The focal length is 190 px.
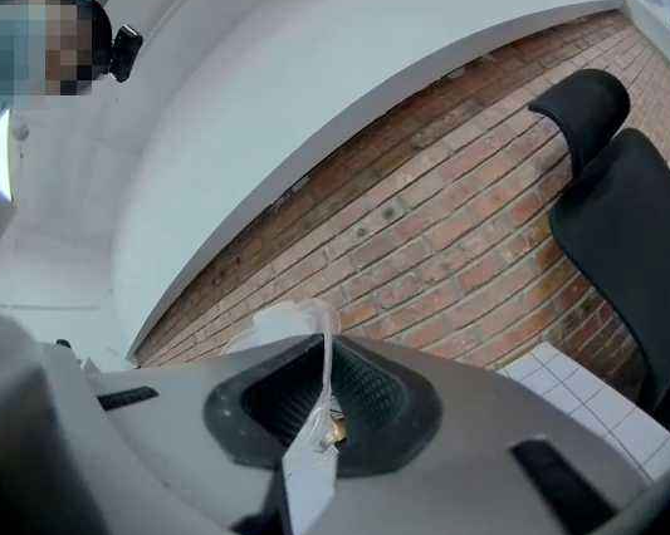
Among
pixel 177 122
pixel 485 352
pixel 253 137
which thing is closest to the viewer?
pixel 485 352

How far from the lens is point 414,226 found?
433mm

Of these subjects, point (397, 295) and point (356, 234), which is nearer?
point (397, 295)

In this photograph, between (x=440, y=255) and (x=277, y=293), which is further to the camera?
(x=277, y=293)

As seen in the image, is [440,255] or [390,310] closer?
[440,255]

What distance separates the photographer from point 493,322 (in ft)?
1.190

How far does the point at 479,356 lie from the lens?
374 millimetres

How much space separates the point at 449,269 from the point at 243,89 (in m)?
0.939

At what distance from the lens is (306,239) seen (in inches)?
21.75

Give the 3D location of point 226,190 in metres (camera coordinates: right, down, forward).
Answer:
(-0.334, -0.233, 0.503)

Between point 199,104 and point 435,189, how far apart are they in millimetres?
1179

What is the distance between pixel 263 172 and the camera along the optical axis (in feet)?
1.447

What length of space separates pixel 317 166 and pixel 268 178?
169 mm

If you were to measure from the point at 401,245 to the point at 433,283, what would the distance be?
11.6 cm

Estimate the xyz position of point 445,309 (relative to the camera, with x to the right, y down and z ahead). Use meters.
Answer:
(0.255, 0.101, 0.408)

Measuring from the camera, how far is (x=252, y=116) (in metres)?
0.472

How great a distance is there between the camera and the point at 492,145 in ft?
1.117

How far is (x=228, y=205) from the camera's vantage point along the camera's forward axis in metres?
0.498

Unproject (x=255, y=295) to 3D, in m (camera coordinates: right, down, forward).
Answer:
(-0.276, 0.103, 0.637)

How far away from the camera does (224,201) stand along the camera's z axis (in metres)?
0.507

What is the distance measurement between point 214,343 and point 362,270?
75.0 centimetres

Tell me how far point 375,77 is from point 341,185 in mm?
295

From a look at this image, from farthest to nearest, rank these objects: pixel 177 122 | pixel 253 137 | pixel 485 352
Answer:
pixel 177 122 > pixel 253 137 > pixel 485 352
